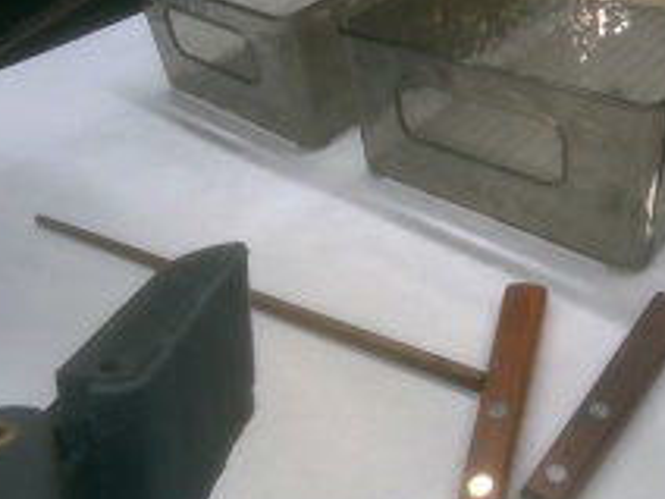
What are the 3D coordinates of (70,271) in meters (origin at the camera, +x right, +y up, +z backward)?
(-0.119, -0.010, -0.332)

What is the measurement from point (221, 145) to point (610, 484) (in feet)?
0.913

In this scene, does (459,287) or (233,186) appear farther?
(233,186)

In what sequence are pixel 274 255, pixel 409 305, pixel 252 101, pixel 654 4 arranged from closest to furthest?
1. pixel 409 305
2. pixel 274 255
3. pixel 252 101
4. pixel 654 4

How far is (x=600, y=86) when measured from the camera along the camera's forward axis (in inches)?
14.64

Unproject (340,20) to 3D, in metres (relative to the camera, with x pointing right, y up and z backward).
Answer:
(0.005, 0.116, -0.345)

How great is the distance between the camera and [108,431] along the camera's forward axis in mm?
67

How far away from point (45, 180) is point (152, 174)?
0.062 metres

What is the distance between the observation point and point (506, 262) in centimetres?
28.1

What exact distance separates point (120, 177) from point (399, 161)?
161 mm

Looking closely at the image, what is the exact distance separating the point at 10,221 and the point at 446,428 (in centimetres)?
26.2

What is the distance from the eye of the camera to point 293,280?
297 mm

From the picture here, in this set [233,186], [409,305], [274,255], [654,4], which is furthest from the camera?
[654,4]

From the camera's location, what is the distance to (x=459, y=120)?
0.287m

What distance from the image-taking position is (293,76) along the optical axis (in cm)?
34.8

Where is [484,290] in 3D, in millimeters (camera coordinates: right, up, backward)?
(62, -16, -271)

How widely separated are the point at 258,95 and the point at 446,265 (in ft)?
0.519

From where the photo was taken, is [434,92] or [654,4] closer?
[434,92]

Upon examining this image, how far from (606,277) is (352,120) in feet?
0.573

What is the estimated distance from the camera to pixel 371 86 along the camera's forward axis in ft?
1.010

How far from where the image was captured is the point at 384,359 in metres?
0.253

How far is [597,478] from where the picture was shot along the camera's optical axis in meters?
0.200
